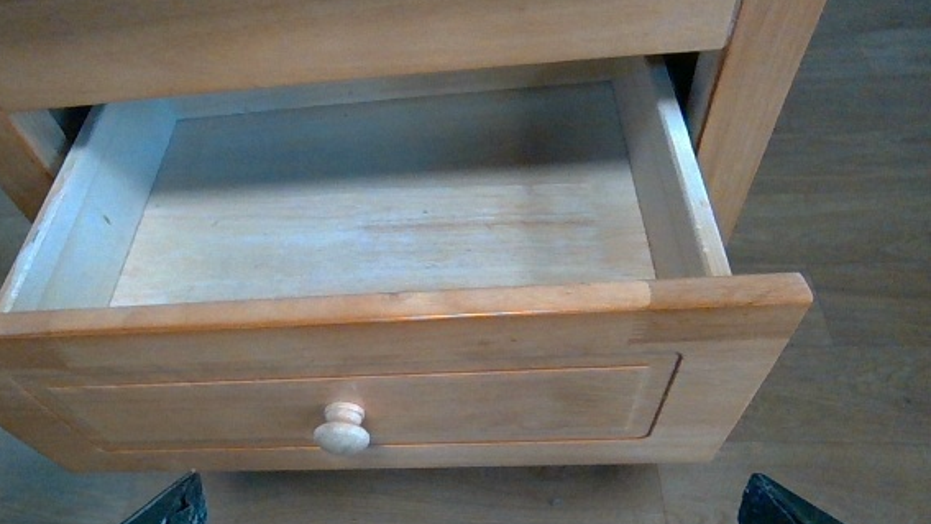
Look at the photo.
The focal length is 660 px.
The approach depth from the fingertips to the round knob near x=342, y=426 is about 16.3 cm.
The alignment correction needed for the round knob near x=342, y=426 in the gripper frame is 3.8 cm to the left and 11.2 cm down.
